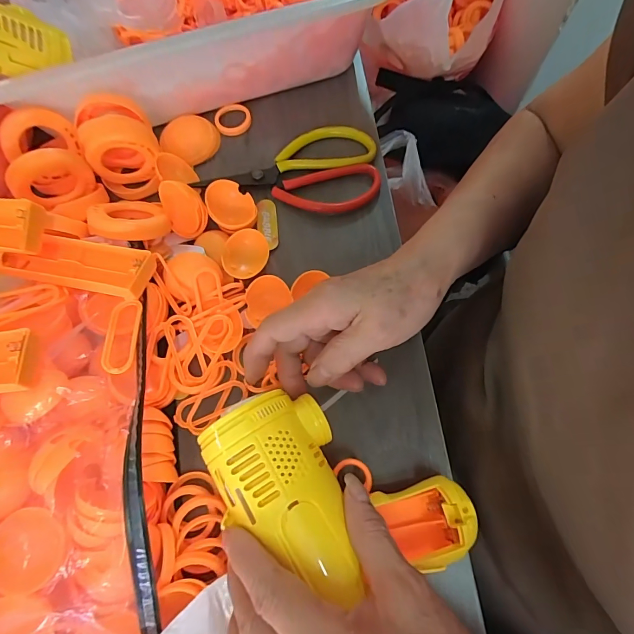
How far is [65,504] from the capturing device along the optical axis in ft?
0.643

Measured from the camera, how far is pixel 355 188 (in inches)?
13.27

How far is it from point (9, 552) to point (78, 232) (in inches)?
7.95

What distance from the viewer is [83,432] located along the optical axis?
8.61 inches

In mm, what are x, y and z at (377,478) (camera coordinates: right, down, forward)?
(41, 110, 253)

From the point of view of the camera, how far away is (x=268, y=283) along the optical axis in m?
0.287

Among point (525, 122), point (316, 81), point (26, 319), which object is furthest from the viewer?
point (316, 81)

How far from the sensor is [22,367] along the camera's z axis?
204 millimetres

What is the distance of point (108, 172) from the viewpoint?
0.321 meters

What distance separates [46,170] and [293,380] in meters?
0.246

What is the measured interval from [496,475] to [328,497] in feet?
0.395

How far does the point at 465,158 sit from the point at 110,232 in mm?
511

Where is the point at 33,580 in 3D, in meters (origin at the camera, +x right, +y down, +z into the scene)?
(-0.139, 0.129, 0.182)

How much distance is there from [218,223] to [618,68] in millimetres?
271

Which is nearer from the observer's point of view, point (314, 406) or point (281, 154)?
point (314, 406)

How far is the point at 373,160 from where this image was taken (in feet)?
1.096

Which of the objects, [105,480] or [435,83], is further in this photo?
[435,83]

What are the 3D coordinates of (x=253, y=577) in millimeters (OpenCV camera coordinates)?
(-28, 113, 162)

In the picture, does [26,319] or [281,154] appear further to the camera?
[281,154]

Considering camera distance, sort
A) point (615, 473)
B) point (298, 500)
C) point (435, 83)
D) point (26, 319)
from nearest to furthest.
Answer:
point (615, 473) < point (298, 500) < point (26, 319) < point (435, 83)

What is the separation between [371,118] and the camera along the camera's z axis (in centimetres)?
39.8

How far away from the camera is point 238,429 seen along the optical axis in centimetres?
19.5

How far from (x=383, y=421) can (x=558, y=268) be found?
148 millimetres
